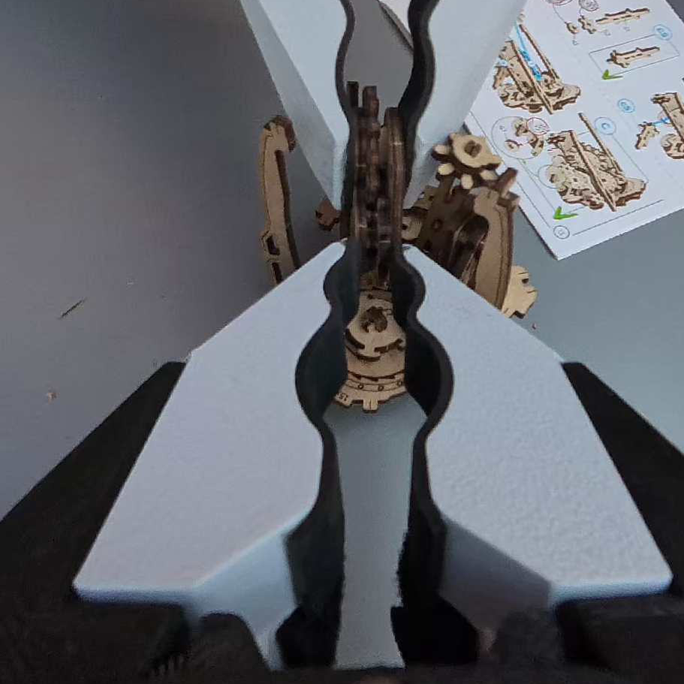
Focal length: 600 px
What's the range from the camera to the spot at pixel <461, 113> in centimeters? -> 14.1cm
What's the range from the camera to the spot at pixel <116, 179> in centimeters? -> 22.5cm
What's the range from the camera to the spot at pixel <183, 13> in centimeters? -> 26.0cm
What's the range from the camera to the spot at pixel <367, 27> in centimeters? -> 26.5cm
